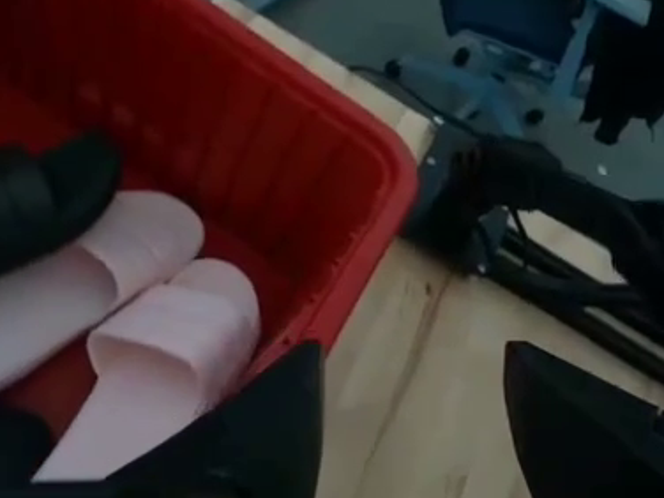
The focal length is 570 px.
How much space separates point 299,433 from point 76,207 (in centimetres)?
36.5

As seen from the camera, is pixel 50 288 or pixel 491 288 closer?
pixel 50 288

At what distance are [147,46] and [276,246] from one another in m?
0.20

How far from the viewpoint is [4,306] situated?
0.41m

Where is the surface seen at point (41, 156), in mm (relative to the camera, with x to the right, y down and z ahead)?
(-205, -65, 417)

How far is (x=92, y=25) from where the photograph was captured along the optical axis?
450 millimetres

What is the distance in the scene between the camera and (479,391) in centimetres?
57.5

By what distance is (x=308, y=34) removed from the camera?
2268 millimetres

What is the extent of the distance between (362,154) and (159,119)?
0.19 meters

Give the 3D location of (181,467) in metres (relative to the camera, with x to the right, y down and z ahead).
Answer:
(-0.016, 0.023, 0.061)

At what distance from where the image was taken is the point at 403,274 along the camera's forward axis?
62.4 centimetres

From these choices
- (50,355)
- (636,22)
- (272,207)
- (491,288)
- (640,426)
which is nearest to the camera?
(640,426)

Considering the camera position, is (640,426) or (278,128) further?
(278,128)

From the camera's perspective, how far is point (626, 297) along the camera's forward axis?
59.6 centimetres

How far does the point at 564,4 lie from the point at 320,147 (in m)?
1.68

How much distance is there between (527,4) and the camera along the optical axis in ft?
5.74

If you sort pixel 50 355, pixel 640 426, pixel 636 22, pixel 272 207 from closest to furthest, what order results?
pixel 640 426 < pixel 50 355 < pixel 272 207 < pixel 636 22

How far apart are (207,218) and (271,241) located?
6.9cm

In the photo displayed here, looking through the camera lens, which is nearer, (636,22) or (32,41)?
(32,41)

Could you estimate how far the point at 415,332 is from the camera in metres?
0.59

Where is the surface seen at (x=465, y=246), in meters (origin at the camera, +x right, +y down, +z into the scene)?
(0.151, -0.003, 0.638)

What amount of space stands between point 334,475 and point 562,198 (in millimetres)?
293

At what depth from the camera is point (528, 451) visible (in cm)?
9.1
